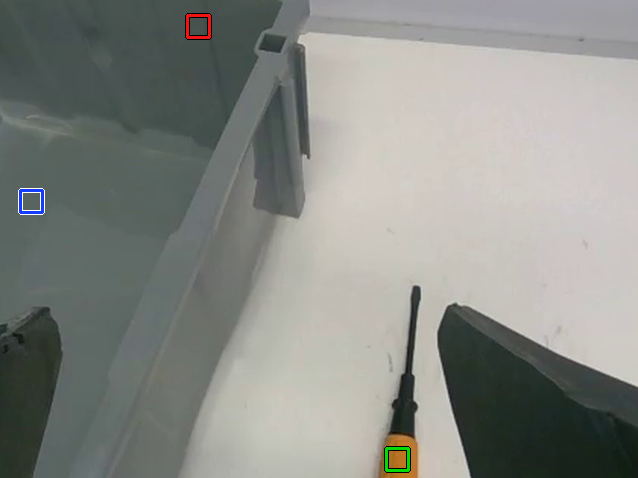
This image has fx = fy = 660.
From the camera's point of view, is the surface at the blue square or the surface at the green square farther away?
The surface at the blue square
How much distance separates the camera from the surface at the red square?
388 millimetres
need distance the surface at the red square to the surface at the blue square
209 millimetres
